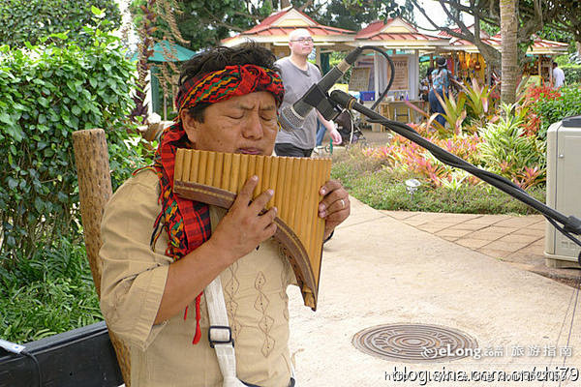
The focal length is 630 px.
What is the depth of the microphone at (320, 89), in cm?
164.2
